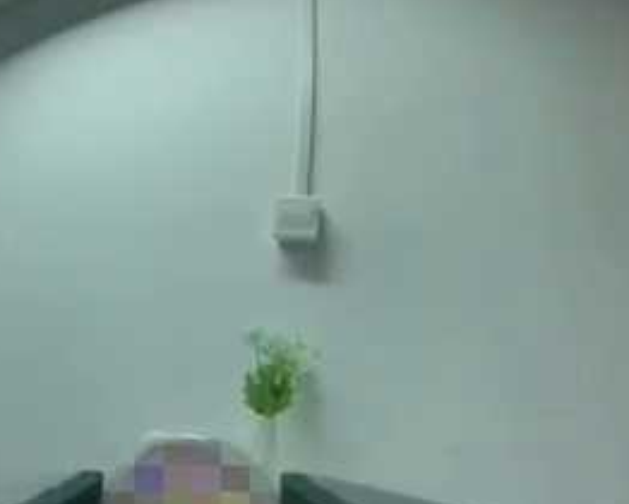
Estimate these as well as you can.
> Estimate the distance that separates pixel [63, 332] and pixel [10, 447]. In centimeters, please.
40 cm
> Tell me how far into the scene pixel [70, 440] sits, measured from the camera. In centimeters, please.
68 cm
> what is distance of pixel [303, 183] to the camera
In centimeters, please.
78 cm
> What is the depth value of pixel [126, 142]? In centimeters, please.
89 cm
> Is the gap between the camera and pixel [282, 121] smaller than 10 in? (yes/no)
No
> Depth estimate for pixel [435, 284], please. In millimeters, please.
696 mm
